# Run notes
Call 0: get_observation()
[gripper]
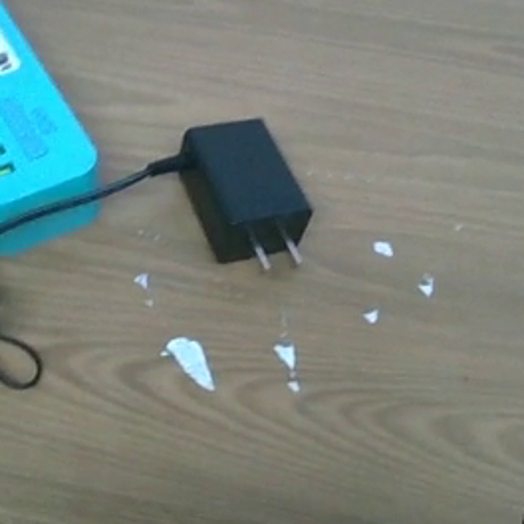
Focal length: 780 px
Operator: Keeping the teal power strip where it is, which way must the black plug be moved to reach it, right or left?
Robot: Left
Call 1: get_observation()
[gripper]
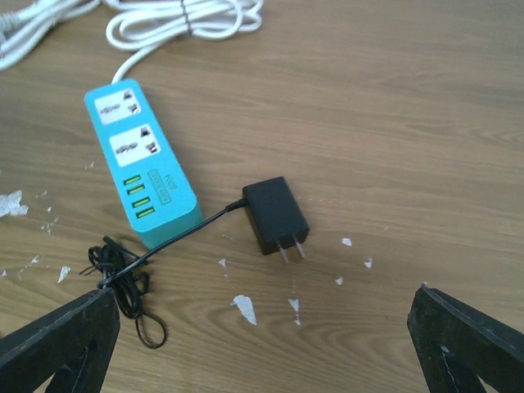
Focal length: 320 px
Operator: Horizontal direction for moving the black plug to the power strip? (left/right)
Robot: Left
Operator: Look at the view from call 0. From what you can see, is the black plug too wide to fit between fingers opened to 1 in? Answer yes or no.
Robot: Yes
